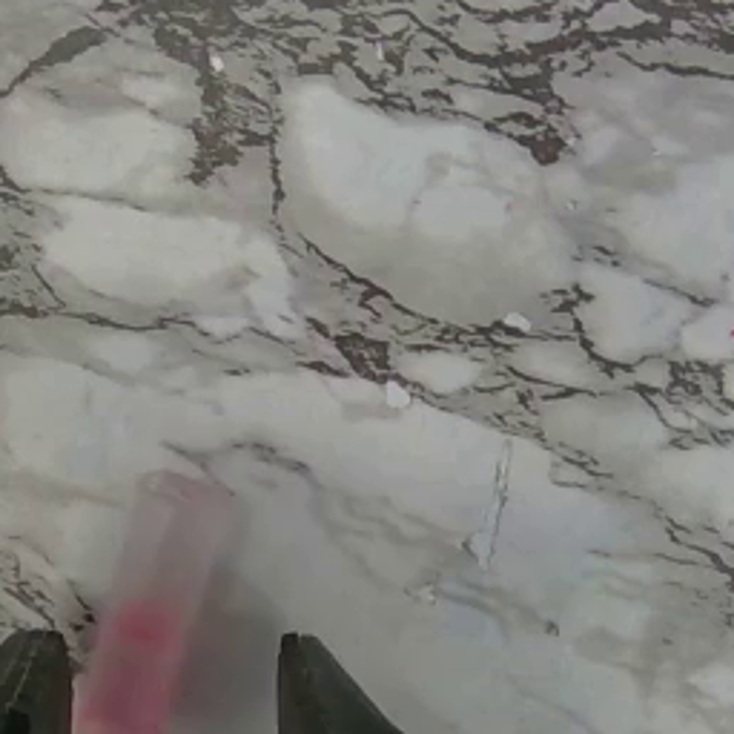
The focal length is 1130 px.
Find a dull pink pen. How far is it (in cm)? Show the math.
Pixel: (182, 514)
Opposite edges: (108, 604), (191, 628)
Span in the image = √((191 − 108)² + (628 − 604)²) = 86 px
Actual span ≈ 1.2 cm
Depth = focal length × actual span ÷ span in the image = 1130 × 1.2 ÷ 86 = 15.8 cm
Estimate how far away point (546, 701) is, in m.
0.156
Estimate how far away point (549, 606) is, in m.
0.152
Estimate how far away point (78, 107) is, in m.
0.143
